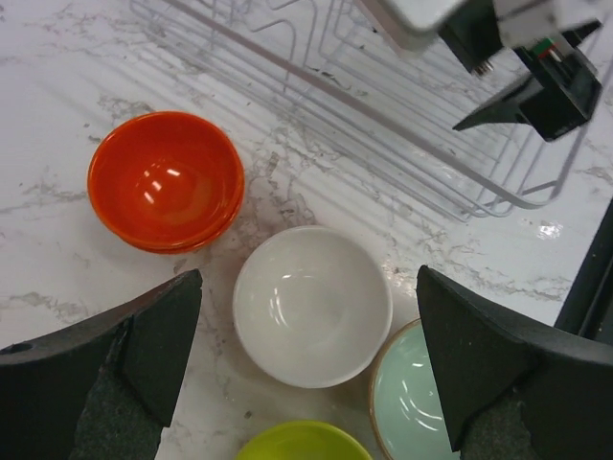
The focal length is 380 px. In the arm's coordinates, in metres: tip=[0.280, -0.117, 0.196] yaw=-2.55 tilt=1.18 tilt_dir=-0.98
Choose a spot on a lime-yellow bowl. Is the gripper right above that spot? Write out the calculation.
Lime-yellow bowl: at (301, 440)
Going straight down, the gripper lands at: (307, 315)
Gap right in the image: about -0.005 m
Gap up in the image: about -0.090 m
Image right, in the arm's axes = (cos(yaw), sin(yaw)) = (cos(-2.55), sin(-2.55)) = (-0.830, -0.558)
Image up, in the arm's axes = (-sin(yaw), cos(yaw)) = (0.558, -0.830)
Move = gap right * image right + gap up * image up = -0.005 * (-0.830, -0.558) + (-0.090) * (0.558, -0.830) = (-0.046, 0.077) m
New position = tip + move = (0.280, -0.117) + (-0.046, 0.077) = (0.234, -0.040) m
Length of the move = sqrt((-0.046)^2 + 0.077^2) = 0.090 m
Lined up (within 0.02 m)? 0.090 >= 0.02, so no
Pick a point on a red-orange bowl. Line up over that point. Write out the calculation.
Red-orange bowl: at (167, 174)
Going straight down, the gripper lands at: (307, 315)
Gap right in the image: about -0.119 m
Gap up in the image: about 0.112 m
Image right, in the arm's axes = (cos(yaw), sin(yaw)) = (cos(-2.55), sin(-2.55)) = (-0.830, -0.558)
Image up, in the arm's axes = (-sin(yaw), cos(yaw)) = (0.558, -0.830)
Move = gap right * image right + gap up * image up = -0.119 * (-0.830, -0.558) + 0.112 * (0.558, -0.830) = (0.161, -0.027) m
New position = tip + move = (0.280, -0.117) + (0.161, -0.027) = (0.441, -0.144) m
Length of the move = sqrt(0.161^2 + (-0.027)^2) = 0.163 m
Lined up already (within 0.02 m)? 0.163 >= 0.02, so no
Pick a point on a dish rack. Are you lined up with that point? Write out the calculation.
Dish rack: at (307, 57)
Going straight down, the gripper lands at: (307, 315)
Gap right in the image: about -0.001 m
Gap up in the image: about 0.267 m
Image right, in the arm's axes = (cos(yaw), sin(yaw)) = (cos(-2.55), sin(-2.55)) = (-0.830, -0.558)
Image up, in the arm's axes = (-sin(yaw), cos(yaw)) = (0.558, -0.830)
Move = gap right * image right + gap up * image up = -0.001 * (-0.830, -0.558) + 0.267 * (0.558, -0.830) = (0.150, -0.221) m
New position = tip + move = (0.280, -0.117) + (0.150, -0.221) = (0.430, -0.338) m
Length of the move = sqrt(0.150^2 + (-0.221)^2) = 0.267 m
Lined up (within 0.02 m)? 0.267 >= 0.02, so no
